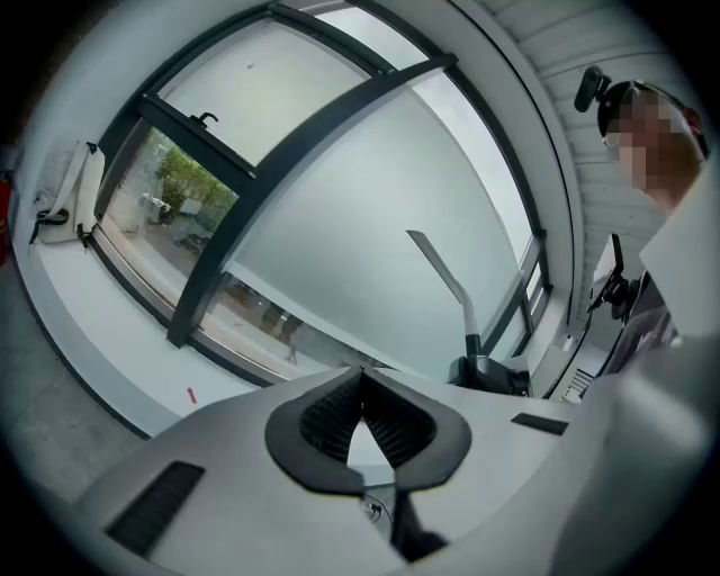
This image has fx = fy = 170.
Tell me how far into the scene the spot at 369,213 sits, measured from the camera.
approx. 67.9 cm
Please give distance of the spot at 332,293 from the spot at 479,174.
approx. 117.6 cm
Under 200 cm from the camera, the spot at 332,293?
yep
Looking at this photo, what's the depth of the spot at 368,224?
approx. 68.9 cm
Which is at less depth: the spot at 501,237 or the spot at 227,197?
the spot at 227,197
Guess how far the spot at 479,174 is from the lens.
approx. 84.8 cm
What's the camera depth reading for the spot at 261,240?
approx. 57.0 cm
